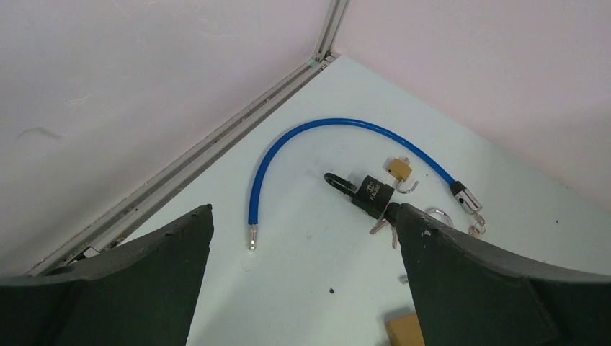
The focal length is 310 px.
distance from camera to pixel (197, 72):
41 cm
distance from camera to pixel (507, 138):
67 cm
distance from camera to pixel (129, 279):
8 cm
